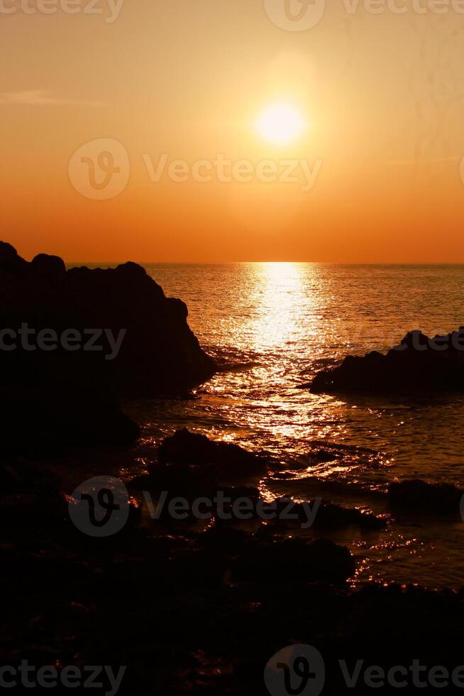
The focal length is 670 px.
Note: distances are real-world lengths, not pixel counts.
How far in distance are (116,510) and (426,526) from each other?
22.1 feet

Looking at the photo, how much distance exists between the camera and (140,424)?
24859 millimetres

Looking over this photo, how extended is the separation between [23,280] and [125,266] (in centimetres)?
810

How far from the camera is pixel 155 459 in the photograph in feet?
65.0

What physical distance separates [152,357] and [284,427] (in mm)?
10283

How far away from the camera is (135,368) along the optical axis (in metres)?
31.9

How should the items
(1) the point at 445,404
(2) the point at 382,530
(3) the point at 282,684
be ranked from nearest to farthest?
(3) the point at 282,684, (2) the point at 382,530, (1) the point at 445,404

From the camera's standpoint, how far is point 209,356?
4062 centimetres

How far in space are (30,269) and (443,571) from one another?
23369 millimetres

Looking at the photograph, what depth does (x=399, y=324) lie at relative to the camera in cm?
6975

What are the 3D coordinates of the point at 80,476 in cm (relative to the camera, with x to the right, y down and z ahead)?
(-401, 341, 1769)

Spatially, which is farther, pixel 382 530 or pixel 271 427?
pixel 271 427

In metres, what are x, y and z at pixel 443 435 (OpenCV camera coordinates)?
(7.45, 3.06, 23.50)

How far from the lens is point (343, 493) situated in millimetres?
16938

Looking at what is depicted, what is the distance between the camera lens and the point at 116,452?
20.5 meters

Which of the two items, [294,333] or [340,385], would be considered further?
[294,333]

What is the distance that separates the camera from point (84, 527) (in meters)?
13.1

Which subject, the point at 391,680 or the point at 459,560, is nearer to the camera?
the point at 391,680

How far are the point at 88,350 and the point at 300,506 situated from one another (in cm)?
1127

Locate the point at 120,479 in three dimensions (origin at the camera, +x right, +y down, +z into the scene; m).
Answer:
(-2.95, 3.47, 17.62)

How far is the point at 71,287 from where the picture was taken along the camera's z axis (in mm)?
33438

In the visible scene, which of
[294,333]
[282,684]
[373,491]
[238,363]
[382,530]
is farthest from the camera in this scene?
[294,333]

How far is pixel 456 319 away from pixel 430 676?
70.3 metres
